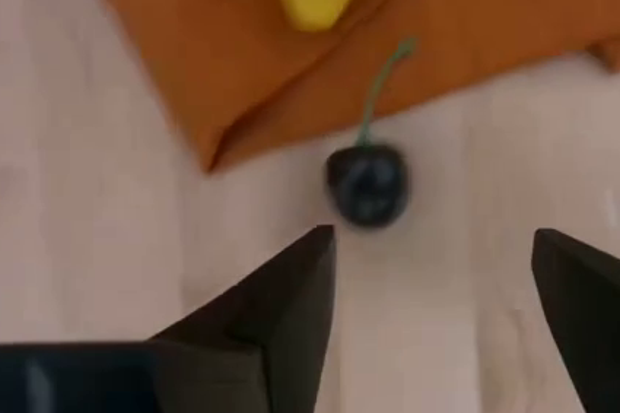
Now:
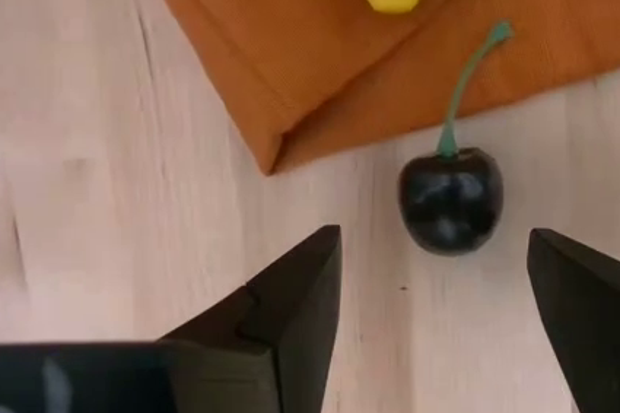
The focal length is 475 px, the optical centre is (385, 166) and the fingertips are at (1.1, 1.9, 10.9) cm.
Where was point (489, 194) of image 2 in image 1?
[399, 177]
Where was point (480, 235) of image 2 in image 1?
[393, 213]
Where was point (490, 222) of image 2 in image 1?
[401, 202]
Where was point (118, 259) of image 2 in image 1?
[46, 261]
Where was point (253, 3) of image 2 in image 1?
[194, 18]
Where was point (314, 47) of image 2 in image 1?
[249, 57]
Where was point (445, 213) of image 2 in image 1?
[365, 193]
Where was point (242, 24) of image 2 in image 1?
[186, 35]
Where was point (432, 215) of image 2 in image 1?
[354, 195]
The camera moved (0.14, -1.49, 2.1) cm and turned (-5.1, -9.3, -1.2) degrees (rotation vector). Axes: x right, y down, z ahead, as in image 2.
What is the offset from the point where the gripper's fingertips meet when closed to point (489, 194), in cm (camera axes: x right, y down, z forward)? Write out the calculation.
Match in image 1: (399, 177)
Lens distortion: small
Without the rotation = (399, 177) rotated by (5.1, 9.3, 1.2) degrees = (478, 136)
Parallax in y = 136 - 194 = -58 px
Pixels from centre = 136 - 166 = -30 px
Depth = (focal length · move down - pixels from centre · move ahead) / parallax = (475 · (-1.49) - (-30) · 2.1) / (-58) = (-707.75 - (-63)) / (-58) = -644.75 / (-58) = 11.1 cm
Right of the camera = (x - centre x) · depth / focal length = (489 - 385) · 11.1 / 475 = 2.4 cm
Down from the camera = (y - centre y) · depth / focal length = (194 - 166) · 11.1 / 475 = 0.7 cm
Offset = (right, down, depth) - fingertips = (2.4, 0.7, 11.1) - (1.1, 1.9, 10.9) = (1.3, -1.2, 0.2) cm
Would closing now pinch that exact spot? maybe
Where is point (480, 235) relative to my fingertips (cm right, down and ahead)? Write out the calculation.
Match in image 1: (393, 213)
Lens distortion: small
Without the rotation = (393, 213) rotated by (5.1, 9.3, 1.2) degrees = (470, 172)
Parallax in y = 172 - 235 = -63 px
Pixels from centre = 172 - 166 = 6 px
Depth = (focal length · move down - pixels from centre · move ahead) / parallax = (475 · (-1.49) - 6 · 2.1) / (-63) = (-707.75 - 12.6) / (-63) = -720.35 / (-63) = 11.4 cm
Right of the camera = (x - centre x) · depth / focal length = (480 - 385) · 11.4 / 475 = 2.3 cm
Down from the camera = (y - centre y) · depth / focal length = (235 - 166) · 11.4 / 475 = 1.7 cm
Offset = (right, down, depth) - fingertips = (2.3, 1.7, 11.4) - (1.1, 1.9, 10.9) = (1.2, -0.2, 0.5) cm
Would closing now pinch that exact spot? maybe
